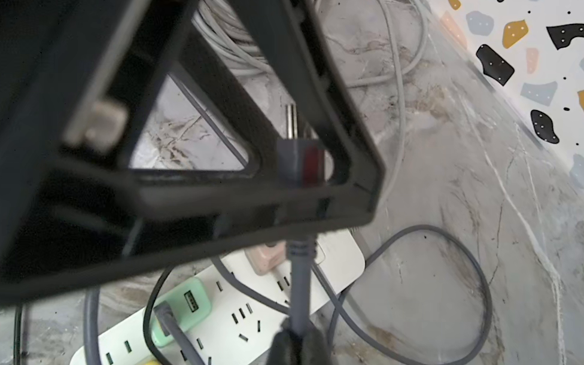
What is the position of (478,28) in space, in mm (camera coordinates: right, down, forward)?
(255, -197, 522)

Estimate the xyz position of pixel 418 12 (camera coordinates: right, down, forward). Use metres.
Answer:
(0.174, -0.220, 0.526)

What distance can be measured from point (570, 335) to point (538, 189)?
14.7 centimetres

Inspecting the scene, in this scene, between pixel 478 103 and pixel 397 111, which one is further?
pixel 478 103

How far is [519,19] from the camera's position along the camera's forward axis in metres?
0.476

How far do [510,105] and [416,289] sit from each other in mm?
303

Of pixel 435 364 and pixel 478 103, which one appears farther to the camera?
pixel 478 103

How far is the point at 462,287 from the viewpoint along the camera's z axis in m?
0.416

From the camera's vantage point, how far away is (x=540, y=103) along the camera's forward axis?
513mm

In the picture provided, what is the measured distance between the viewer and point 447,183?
0.451 meters

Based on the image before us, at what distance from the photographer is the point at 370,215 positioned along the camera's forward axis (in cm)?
12.7

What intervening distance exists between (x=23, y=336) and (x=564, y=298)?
50.4 centimetres

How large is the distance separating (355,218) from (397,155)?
1.108 feet

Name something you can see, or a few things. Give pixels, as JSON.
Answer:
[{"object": "cable", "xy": [299, 276]}]

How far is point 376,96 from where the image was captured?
461mm

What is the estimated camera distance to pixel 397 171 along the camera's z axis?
422 mm

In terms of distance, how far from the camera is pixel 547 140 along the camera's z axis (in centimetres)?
53.1
